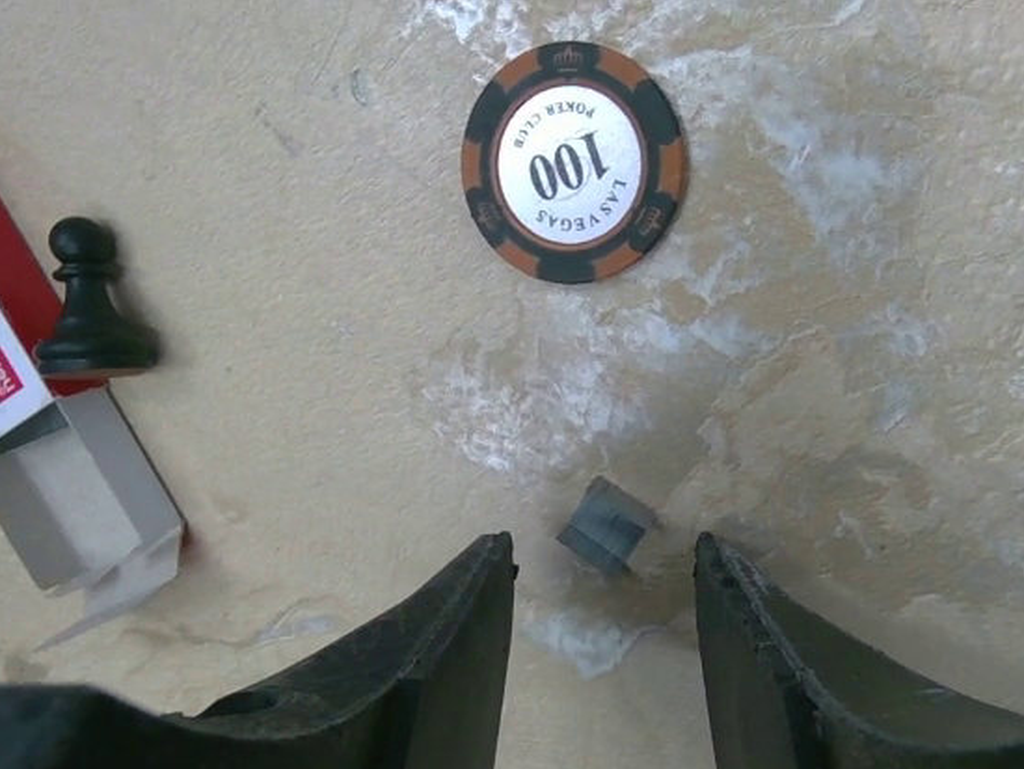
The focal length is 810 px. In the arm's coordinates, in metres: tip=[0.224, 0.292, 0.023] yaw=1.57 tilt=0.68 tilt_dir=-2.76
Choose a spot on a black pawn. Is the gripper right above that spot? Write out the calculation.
Black pawn: pixel (101, 345)
Where the gripper would land: (615, 575)
Gap right in the image: about -0.102 m
Gap up in the image: about 0.045 m
Image right, in the arm's axes = (cos(yaw), sin(yaw)) = (cos(1.57), sin(1.57)) = (0.001, 1.000)
Image up, in the arm's axes = (-sin(yaw), cos(yaw)) = (-1.000, 0.001)
Move = gap right * image right + gap up * image up = -0.102 * (0.001, 1.000) + 0.045 * (-1.000, 0.001) = (-0.045, -0.102) m
Target = tip + move = (0.224, 0.292) + (-0.045, -0.102) = (0.179, 0.190) m
Length of the move = sqrt((-0.045)^2 + (-0.102)^2) = 0.111 m
Lined up (within 0.02 m)? 0.111 >= 0.02, so no
